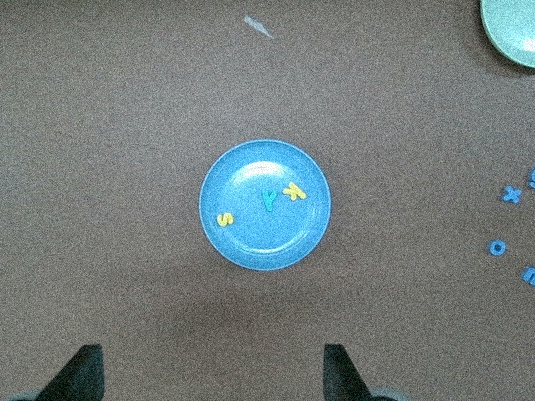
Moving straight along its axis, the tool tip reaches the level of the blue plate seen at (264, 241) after 41.8 cm.
